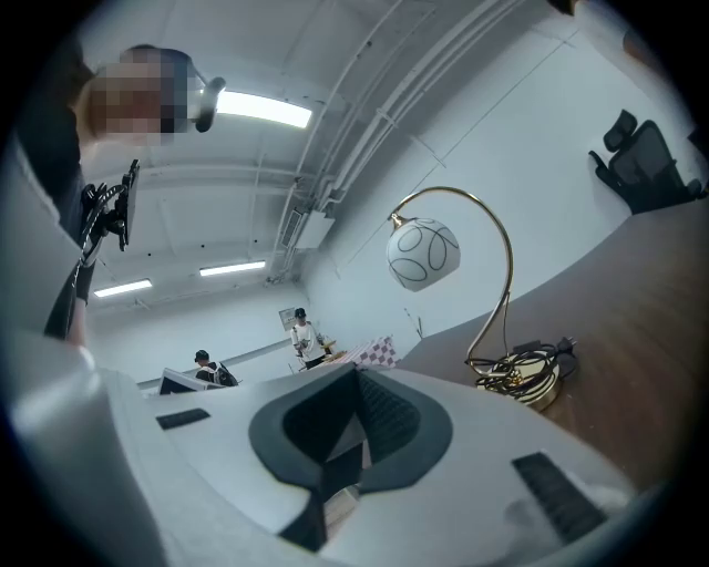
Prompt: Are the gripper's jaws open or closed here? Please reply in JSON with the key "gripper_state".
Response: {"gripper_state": "open"}

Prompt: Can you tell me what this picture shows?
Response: It's a fisheye view from a gripper in a white-walled room, with a curved gold lamp with a patterned white shade on a brown table and a few people around.

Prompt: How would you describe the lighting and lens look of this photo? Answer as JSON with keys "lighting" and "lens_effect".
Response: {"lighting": "bright overhead tube-style ceiling lights", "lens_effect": "strong fisheye distortion with dark corners"}

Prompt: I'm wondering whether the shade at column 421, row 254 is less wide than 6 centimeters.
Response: no

